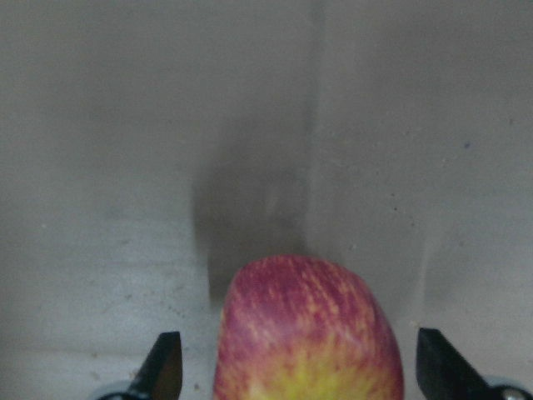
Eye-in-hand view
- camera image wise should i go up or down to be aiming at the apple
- Up
